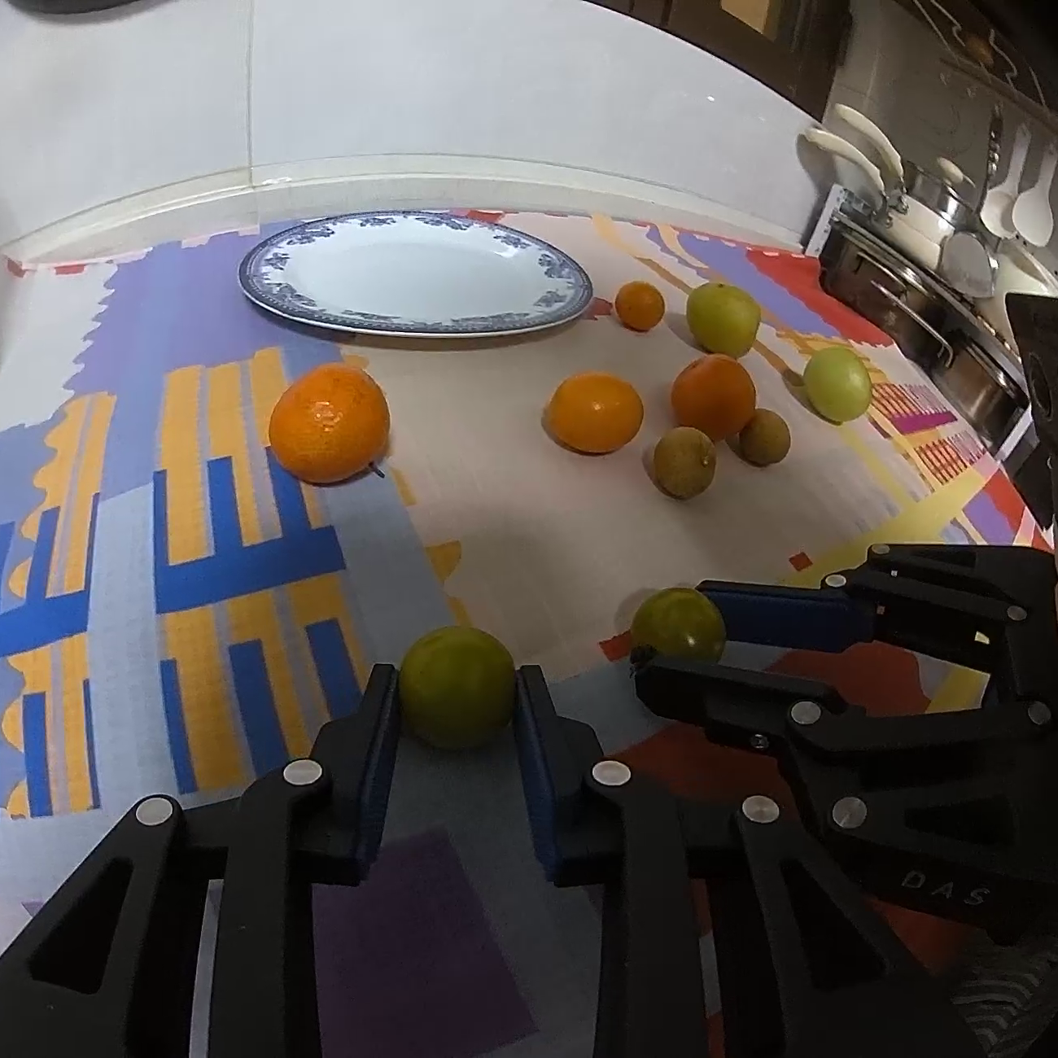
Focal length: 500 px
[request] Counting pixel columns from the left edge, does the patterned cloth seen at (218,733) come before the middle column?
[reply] yes
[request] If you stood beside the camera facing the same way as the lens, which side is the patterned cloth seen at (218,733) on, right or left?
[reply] left
